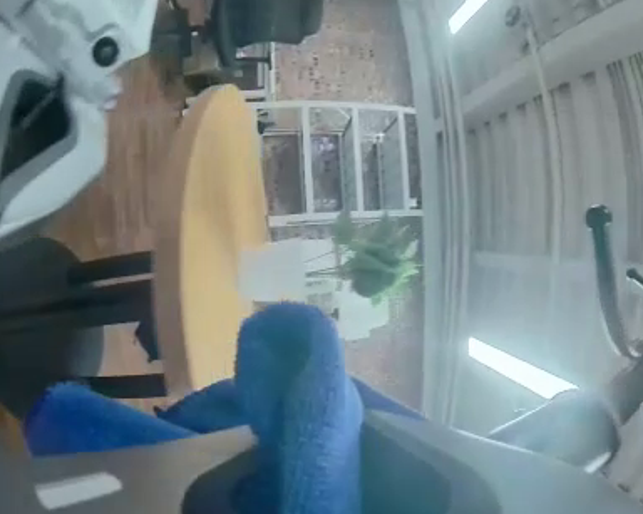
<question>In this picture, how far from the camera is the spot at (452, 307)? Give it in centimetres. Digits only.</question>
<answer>263</answer>
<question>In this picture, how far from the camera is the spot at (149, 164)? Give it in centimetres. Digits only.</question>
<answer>142</answer>
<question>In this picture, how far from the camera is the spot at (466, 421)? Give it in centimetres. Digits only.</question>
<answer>260</answer>
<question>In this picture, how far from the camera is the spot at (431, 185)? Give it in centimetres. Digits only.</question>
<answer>281</answer>
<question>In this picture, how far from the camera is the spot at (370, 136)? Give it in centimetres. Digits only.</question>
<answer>229</answer>
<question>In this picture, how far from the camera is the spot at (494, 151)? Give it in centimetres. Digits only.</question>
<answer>231</answer>
